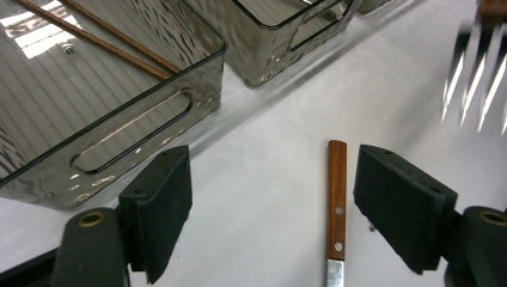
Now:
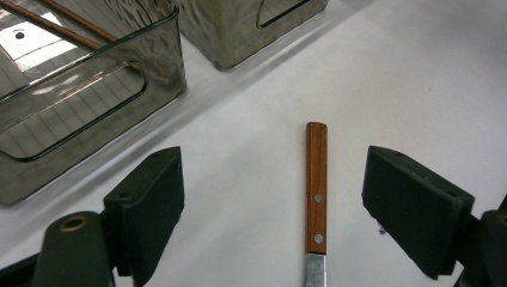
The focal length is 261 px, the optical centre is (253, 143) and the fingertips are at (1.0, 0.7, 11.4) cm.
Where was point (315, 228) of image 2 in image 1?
[335, 237]
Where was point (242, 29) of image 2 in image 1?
[274, 53]
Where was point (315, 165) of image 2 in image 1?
[336, 180]
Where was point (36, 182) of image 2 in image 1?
[93, 189]
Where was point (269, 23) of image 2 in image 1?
[298, 47]
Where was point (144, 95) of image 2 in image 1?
[188, 113]
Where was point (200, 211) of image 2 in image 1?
[233, 218]
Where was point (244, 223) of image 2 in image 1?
[272, 230]
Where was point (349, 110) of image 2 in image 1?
[366, 129]
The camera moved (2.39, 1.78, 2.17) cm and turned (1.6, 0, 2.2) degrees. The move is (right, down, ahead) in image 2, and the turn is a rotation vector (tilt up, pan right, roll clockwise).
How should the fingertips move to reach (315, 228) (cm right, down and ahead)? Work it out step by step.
In image 1: (335, 237)
Lens distortion: small
Without the rotation = (335, 237) rotated by (-1.6, 0, -2.2) degrees = (340, 242)
Disparity in x = 340 − 315 = 25 px
Pixels from centre = 340 − 253 = 87 px
Depth = (focal length × move right − pixels from centre × move ahead) ÷ disparity = (261 × 2.39 − 87 × 2.17) ÷ 25 = (623.79 − 188.79) ÷ 25 = 435 ÷ 25 = 17.4 cm
Right of the camera = (x − centre x) × depth ÷ focal length = (315 − 253) × 17.4 ÷ 261 = 4.1 cm
Down from the camera = (y − centre y) × depth ÷ focal length = (228 − 143) × 17.4 ÷ 261 = 5.7 cm
From the fingertips = (right, down, depth) − fingertips = (4.1, 5.7, 17.4) − (1.0, 0.7, 11.4) = (3.1, 5.0, 6.0) cm
If I closed now, would that point be between the fingertips? no
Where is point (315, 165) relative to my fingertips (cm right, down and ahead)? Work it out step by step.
In image 1: (336, 180)
Lens distortion: small
Without the rotation = (336, 180) rotated by (-1.6, 0, -2.2) degrees = (338, 184)
Disparity in x = 338 − 315 = 23 px
Pixels from centre = 338 − 253 = 85 px
Depth = (focal length × move right − pixels from centre × move ahead) ÷ disparity = (261 × 2.39 − 85 × 2.17) ÷ 23 = (623.79 − 184.45) ÷ 23 = 439.34 ÷ 23 = 19.1 cm
Right of the camera = (x − centre x) × depth ÷ focal length = (315 − 253) × 19.1 ÷ 261 = 4.5 cm
Down from the camera = (y − centre y) × depth ÷ focal length = (165 − 143) × 19.1 ÷ 261 = 1.6 cm
From the fingertips = (right, down, depth) − fingertips = (4.5, 1.6, 19.1) − (1.0, 0.7, 11.4) = (3.5, 0.9, 7.7) cm
If I closed now, would that point be between the fingertips? no
